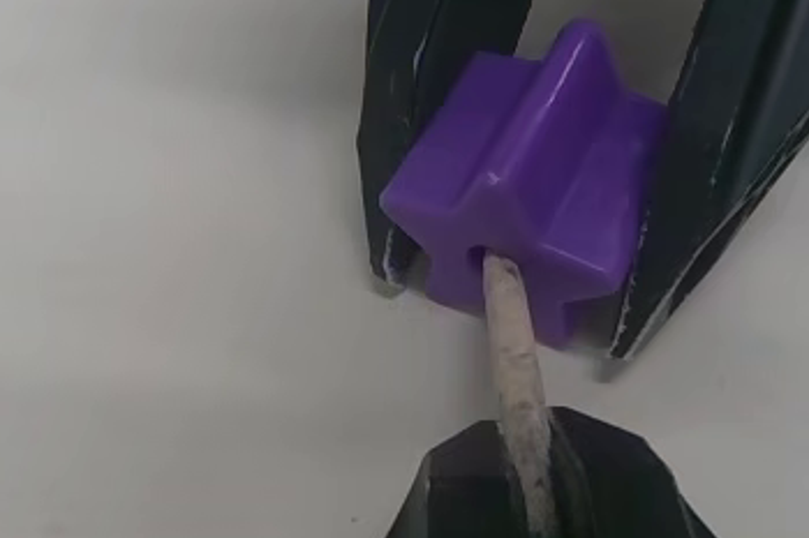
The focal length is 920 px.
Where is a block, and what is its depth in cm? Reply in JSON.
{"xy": [525, 192], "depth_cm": 10.4}
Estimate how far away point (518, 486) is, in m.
0.083
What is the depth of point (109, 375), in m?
0.125
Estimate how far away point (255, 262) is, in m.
0.134
